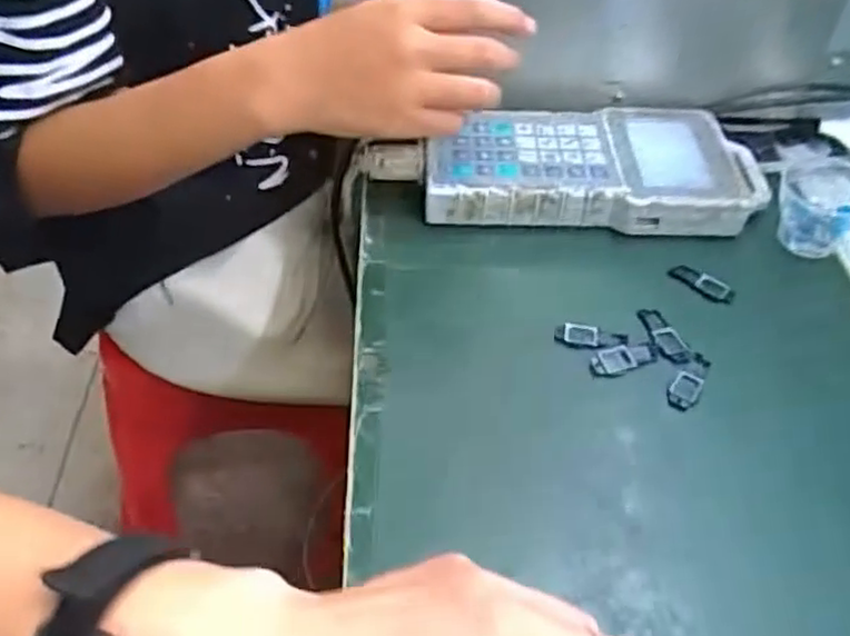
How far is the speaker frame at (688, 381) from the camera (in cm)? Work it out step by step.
Endpoints: (702, 355), (673, 408)
Real size ~ 3.3 cm
Apparent size = sqrt((702 - 673)**2 + (408 - 355)**2) = 60 px
Focal length ~ 780 px
Distance from the camera = focal length * real size / apparent size = 780 * 3.3 / 60 = 42.9 cm
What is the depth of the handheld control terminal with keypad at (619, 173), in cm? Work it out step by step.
Endpoints: (424, 177), (765, 177)
Real size ~ 23.1 cm
Apparent size = 765 - 424 = 341 px
Distance from the camera = focal length * real size / apparent size = 780 * 23.1 / 341 = 52.8 cm
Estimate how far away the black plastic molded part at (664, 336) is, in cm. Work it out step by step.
Endpoints: (641, 309), (684, 363)
Real size ~ 3.9 cm
Apparent size = sqrt((684 - 641)**2 + (363 - 309)**2) = 69 px
Distance from the camera = focal length * real size / apparent size = 780 * 3.9 / 69 = 44.1 cm
